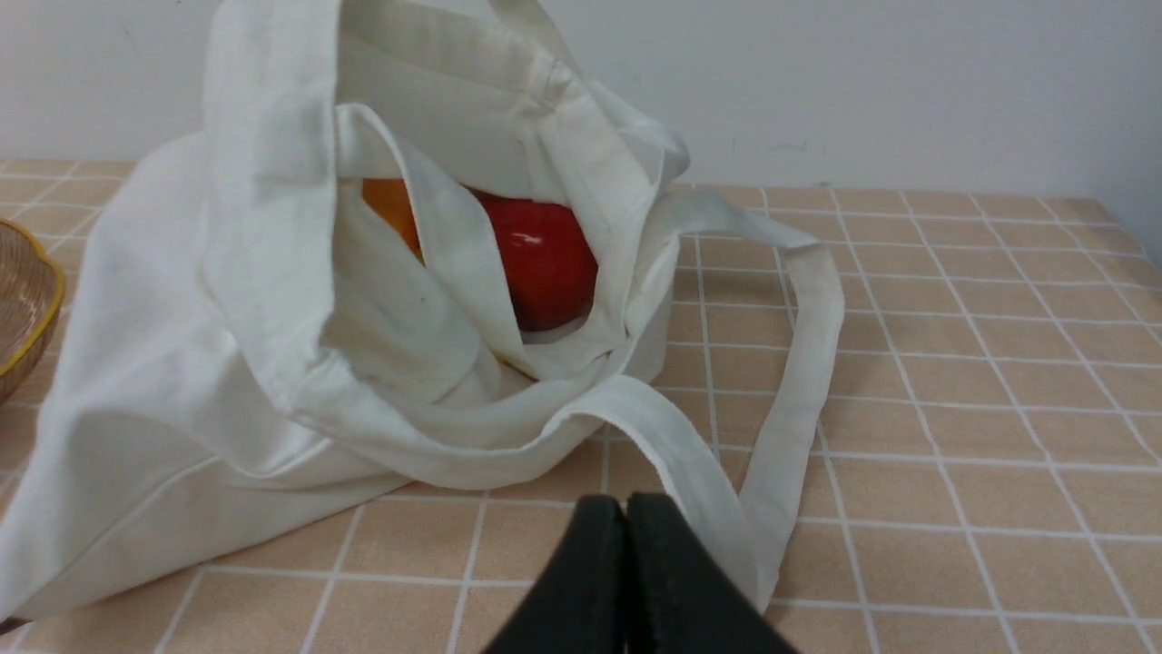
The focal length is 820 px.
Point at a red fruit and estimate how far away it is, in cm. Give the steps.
Location: (544, 260)
Edges: (523, 200), (567, 321)
Size in pixels = sqrt((567 - 523)^2 + (321 - 200)^2) = 129 px
Real size ≈ 6.3 cm
Distance = focal length * real size / size in pixels = 820 * 6.3 / 129 = 40.0 cm
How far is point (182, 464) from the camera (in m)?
0.275
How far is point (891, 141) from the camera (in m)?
0.592
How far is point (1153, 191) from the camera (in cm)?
61.2
